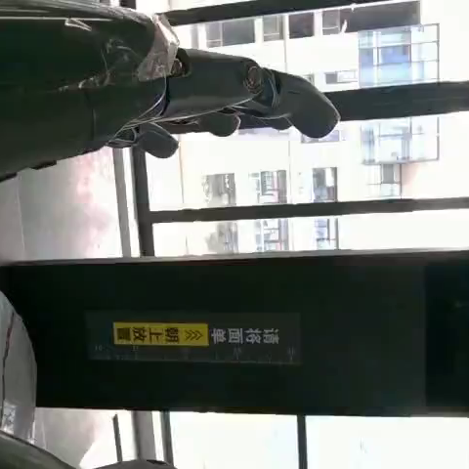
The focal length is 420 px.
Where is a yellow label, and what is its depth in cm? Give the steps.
Pixel: (181, 334)
Edges: (113, 333), (207, 335)
Size in the image = sqrt((207 - 113)**2 + (335 - 333)**2) = 94 px
Actual size ~ 9.0 cm
Depth = focal length * actual size / size in the image = 420 * 9.0 / 94 = 40.2 cm
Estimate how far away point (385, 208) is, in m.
2.23
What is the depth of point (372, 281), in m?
0.35
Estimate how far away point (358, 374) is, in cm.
35.9
